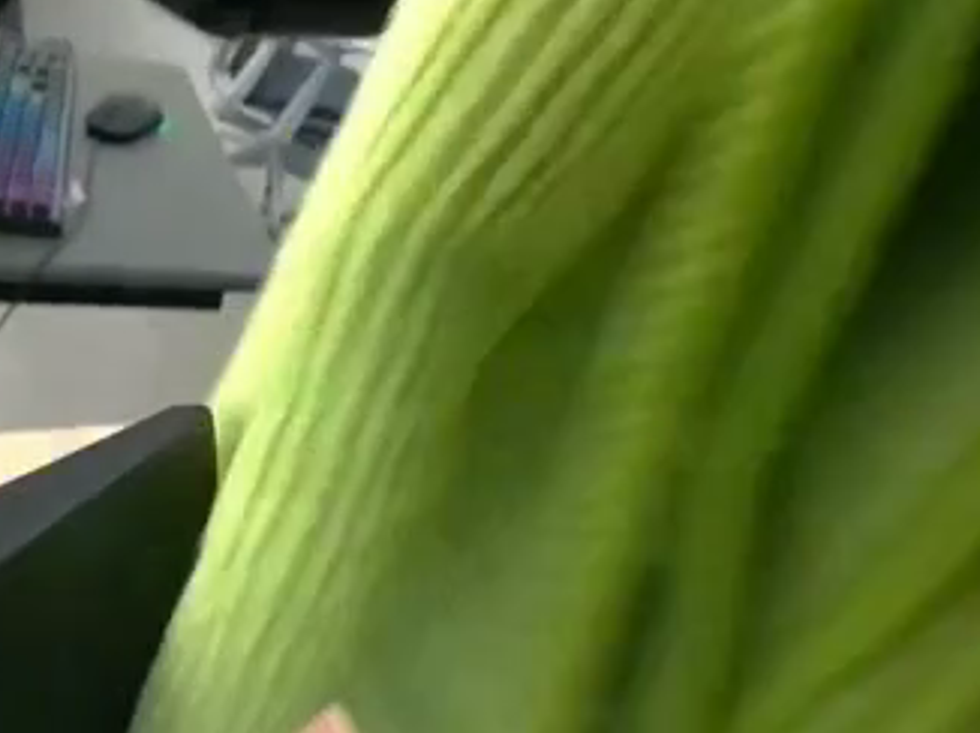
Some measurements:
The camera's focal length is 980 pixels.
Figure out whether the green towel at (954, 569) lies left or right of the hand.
right
